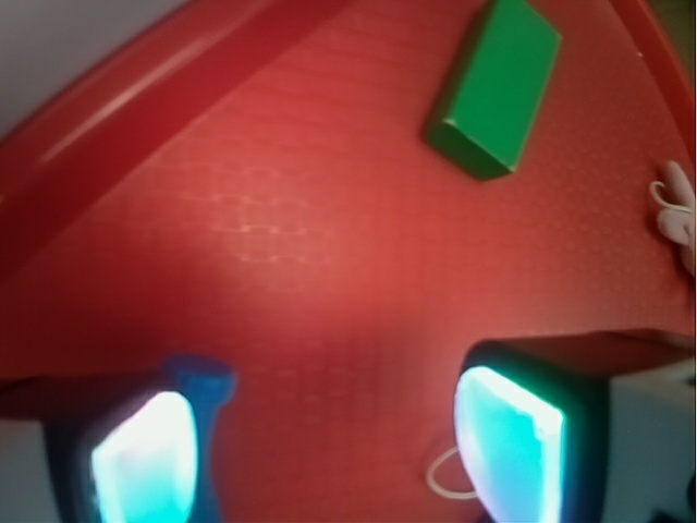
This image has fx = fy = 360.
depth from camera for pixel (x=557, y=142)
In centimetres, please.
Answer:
roughly 14.0 centimetres
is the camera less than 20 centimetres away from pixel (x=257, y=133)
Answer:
yes
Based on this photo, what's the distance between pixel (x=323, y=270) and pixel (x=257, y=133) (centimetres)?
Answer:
roughly 4.5 centimetres
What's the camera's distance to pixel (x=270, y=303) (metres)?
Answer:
roughly 0.105 metres
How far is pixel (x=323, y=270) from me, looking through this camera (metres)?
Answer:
roughly 0.110 metres
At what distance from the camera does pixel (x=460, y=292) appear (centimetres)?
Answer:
roughly 12.5 centimetres
